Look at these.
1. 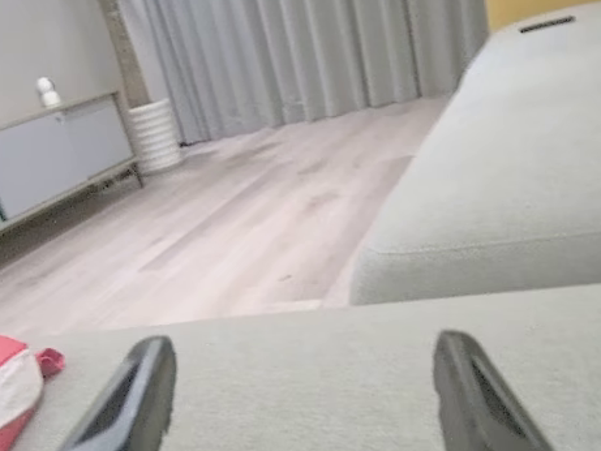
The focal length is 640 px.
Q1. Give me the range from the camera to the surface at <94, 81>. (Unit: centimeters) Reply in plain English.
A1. The surface at <94, 81> appears at a camera distance of 364 centimeters.

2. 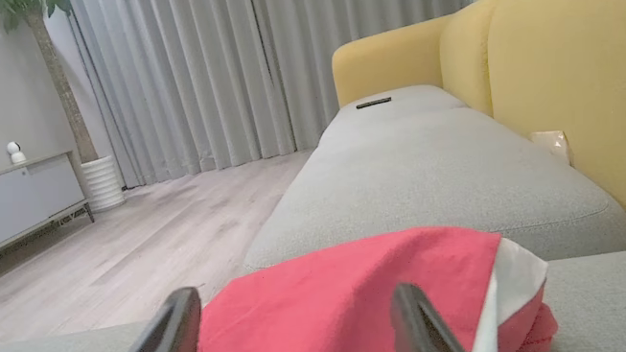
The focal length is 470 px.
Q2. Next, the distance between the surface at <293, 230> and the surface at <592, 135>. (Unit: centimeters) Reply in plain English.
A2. The estimated distance from the surface at <592, 135> to the surface at <293, 230> is 50 centimeters.

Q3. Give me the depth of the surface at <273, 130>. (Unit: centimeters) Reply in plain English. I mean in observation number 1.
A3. The distance between the lens and the surface at <273, 130> is 408 centimeters.

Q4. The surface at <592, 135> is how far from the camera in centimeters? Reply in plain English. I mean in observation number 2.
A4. The depth at the surface at <592, 135> is 79 centimeters.

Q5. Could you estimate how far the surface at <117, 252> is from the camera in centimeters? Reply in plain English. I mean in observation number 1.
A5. The surface at <117, 252> lies at roughly 225 centimeters from the camera.

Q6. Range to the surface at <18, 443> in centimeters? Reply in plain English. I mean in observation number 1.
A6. The distance from the camera to the surface at <18, 443> is 39 centimeters.

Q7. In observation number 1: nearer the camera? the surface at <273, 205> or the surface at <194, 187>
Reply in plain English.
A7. Out of the surface at <273, 205> and the surface at <194, 187>, closest to the camera is the surface at <273, 205>.

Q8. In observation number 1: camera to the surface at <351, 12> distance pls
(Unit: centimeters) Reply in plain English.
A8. The surface at <351, 12> lies at roughly 378 centimeters from the camera.

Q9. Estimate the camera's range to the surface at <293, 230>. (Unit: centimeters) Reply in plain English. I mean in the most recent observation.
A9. The distance from the camera to the surface at <293, 230> comes out to 74 centimeters.

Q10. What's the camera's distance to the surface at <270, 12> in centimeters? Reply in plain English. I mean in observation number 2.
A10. The surface at <270, 12> sits 374 centimeters from the camera.

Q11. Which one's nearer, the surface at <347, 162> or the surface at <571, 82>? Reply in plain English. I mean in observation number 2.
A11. In the depth comparison of the surface at <347, 162> and the surface at <571, 82>, the closer one is the surface at <571, 82>.

